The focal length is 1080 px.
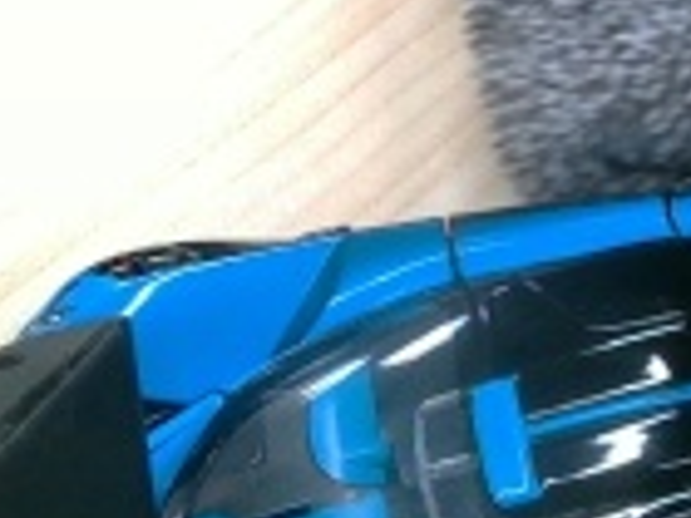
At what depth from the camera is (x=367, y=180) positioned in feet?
0.491

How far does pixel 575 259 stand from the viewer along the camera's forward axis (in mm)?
108

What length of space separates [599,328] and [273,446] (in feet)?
0.107

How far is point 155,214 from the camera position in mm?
150

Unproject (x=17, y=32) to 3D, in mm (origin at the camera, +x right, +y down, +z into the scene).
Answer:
(-48, -34, 172)

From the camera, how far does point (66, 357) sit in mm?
79

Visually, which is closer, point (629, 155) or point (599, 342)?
point (599, 342)

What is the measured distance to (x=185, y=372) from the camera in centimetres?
11.0

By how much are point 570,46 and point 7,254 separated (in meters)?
0.078

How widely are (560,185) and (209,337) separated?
4.9 centimetres

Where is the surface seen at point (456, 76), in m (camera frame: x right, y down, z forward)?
(0.017, -0.027, 0.158)

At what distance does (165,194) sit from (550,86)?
0.055 m

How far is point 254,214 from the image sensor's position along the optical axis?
148 millimetres

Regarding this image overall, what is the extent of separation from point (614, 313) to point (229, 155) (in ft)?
0.239

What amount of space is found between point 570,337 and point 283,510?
0.100ft

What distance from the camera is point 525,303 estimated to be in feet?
0.334

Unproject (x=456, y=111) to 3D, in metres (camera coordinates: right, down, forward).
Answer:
(0.016, -0.021, 0.155)

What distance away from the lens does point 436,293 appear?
4.28 inches

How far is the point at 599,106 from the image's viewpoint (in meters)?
0.128
